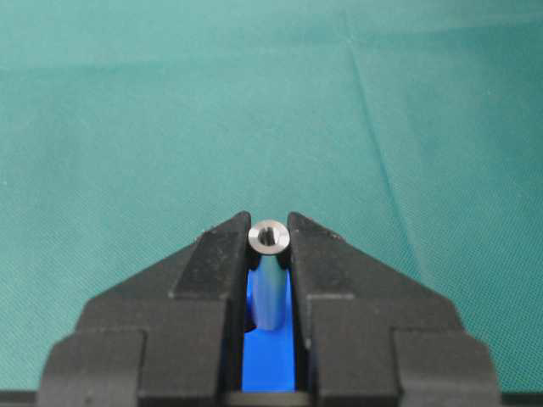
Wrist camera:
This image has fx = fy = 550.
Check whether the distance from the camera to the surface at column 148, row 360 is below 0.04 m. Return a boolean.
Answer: False
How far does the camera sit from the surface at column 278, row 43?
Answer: About 0.324 m.
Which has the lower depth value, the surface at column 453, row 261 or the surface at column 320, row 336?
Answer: The surface at column 320, row 336.
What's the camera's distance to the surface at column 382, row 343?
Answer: About 0.082 m.
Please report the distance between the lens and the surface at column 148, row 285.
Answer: About 0.100 m.
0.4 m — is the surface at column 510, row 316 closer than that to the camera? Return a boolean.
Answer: True
